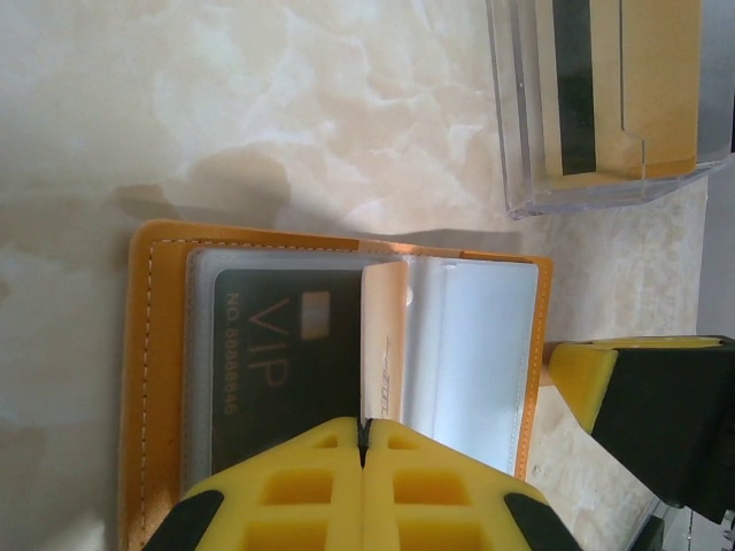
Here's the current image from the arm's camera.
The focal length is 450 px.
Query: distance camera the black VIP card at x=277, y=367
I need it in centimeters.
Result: 9.9 cm
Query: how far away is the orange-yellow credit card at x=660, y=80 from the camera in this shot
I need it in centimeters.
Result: 16.7 cm
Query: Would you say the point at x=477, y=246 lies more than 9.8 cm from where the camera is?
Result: yes
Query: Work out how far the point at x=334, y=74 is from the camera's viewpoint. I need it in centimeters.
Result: 11.8 cm
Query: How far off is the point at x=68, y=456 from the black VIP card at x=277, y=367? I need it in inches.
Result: 1.6 in
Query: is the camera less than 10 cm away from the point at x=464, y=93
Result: no
